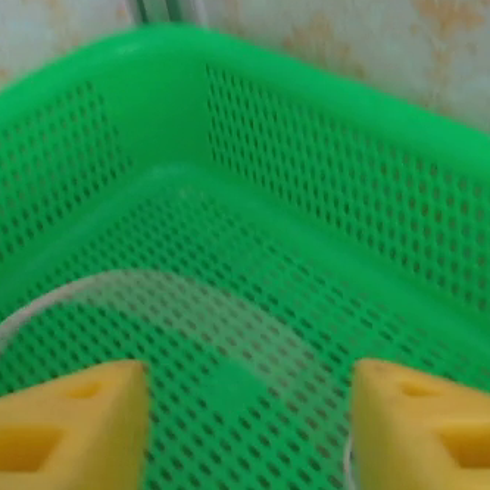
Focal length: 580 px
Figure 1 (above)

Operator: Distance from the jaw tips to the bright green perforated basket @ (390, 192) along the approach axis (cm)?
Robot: 18.6 centimetres
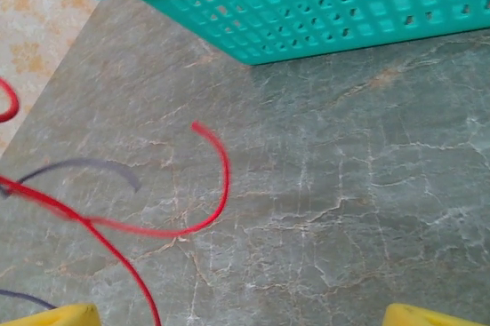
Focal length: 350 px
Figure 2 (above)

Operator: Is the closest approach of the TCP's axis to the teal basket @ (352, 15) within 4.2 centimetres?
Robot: no
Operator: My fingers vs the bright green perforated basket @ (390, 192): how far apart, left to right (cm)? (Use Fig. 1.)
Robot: 7.1 centimetres right
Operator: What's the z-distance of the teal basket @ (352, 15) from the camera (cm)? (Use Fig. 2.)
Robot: 16.9 centimetres
